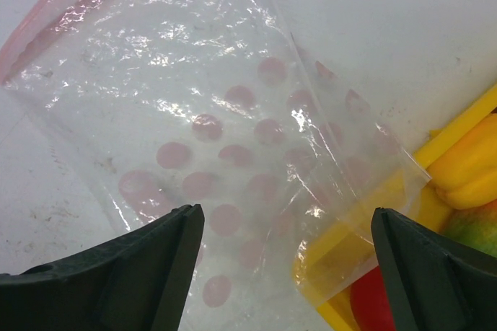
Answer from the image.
Of the tomato seen at [370, 306] and the yellow tray seen at [340, 245], the object farther from the gripper's fingertips is the tomato.
The green-orange fruit seen at [489, 227], compared to the tomato seen at [370, 306], appears on the right side in the image.
The answer for where the green-orange fruit seen at [489, 227] is vertically in the image relative to the tomato seen at [370, 306] is up.
